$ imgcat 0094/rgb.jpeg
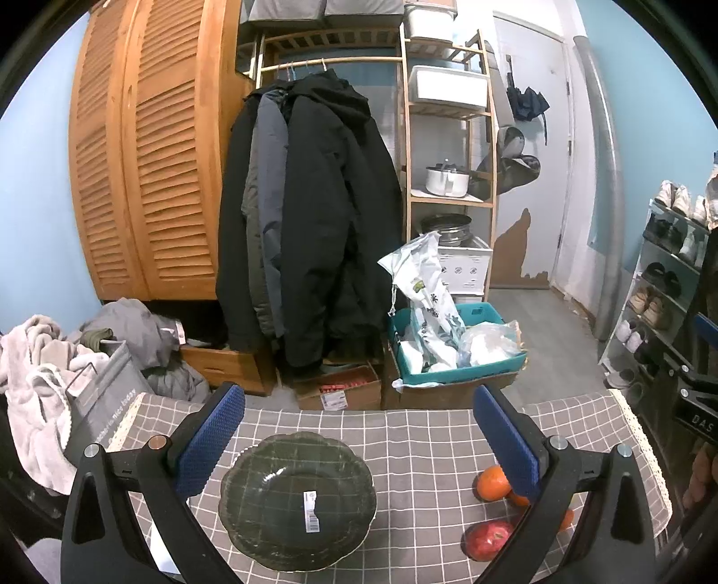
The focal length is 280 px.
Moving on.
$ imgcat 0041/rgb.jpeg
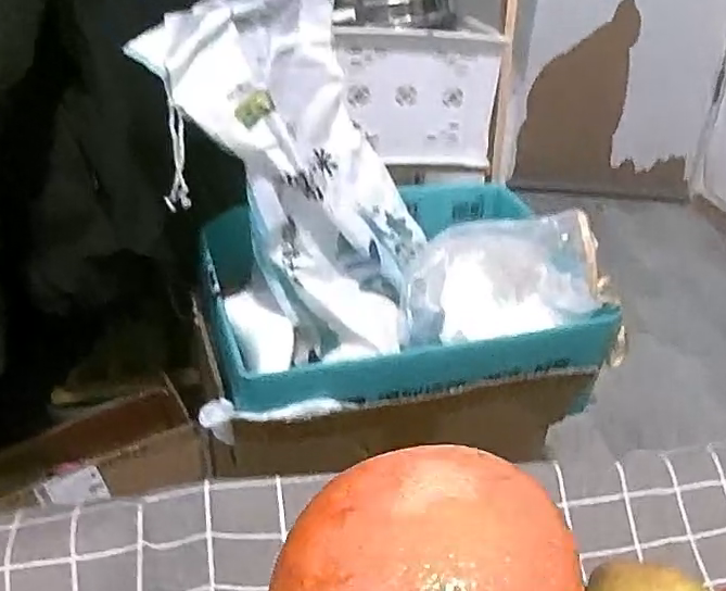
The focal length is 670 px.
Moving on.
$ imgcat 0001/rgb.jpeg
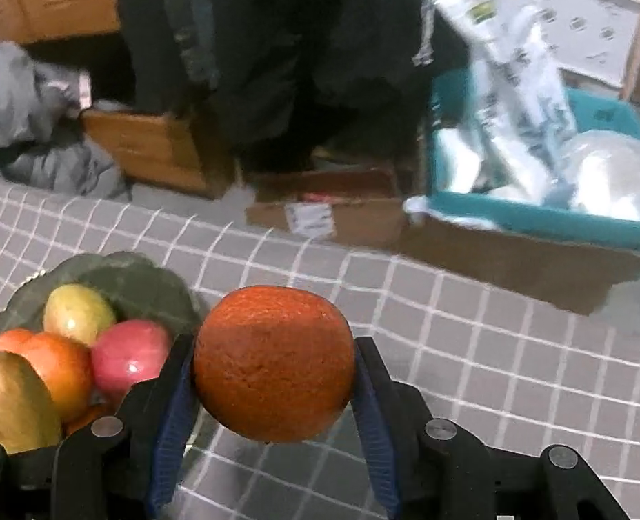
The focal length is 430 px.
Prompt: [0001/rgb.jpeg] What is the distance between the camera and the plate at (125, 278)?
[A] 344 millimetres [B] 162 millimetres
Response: A

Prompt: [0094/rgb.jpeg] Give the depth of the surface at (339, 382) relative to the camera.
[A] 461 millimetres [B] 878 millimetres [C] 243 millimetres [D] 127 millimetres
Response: B

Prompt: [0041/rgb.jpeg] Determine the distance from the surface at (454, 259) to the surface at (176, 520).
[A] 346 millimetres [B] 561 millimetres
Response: A

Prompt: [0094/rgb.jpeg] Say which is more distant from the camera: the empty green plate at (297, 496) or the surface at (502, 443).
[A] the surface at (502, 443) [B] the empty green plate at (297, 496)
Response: B

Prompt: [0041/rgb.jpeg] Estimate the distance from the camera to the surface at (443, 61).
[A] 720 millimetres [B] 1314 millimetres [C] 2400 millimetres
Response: A

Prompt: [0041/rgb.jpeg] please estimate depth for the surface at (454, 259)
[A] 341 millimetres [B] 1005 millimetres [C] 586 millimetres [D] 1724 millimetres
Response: C

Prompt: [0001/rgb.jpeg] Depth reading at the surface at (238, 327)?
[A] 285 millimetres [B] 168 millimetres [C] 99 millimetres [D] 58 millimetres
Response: C

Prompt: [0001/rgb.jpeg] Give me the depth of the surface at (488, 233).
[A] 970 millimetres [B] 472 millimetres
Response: B

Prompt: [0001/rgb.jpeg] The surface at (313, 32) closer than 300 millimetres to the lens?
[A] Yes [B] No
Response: B

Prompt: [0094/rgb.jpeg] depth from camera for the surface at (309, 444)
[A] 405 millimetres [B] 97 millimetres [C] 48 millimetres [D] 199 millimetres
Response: A

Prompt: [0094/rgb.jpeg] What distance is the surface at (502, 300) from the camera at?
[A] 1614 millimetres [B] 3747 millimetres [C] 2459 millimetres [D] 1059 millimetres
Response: A

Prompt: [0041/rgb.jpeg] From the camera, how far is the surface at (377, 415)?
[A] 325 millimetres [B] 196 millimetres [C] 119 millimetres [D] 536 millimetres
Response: D

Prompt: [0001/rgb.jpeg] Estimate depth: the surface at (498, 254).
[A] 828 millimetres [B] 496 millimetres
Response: B

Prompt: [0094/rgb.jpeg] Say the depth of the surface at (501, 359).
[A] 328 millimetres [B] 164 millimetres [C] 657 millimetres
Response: C

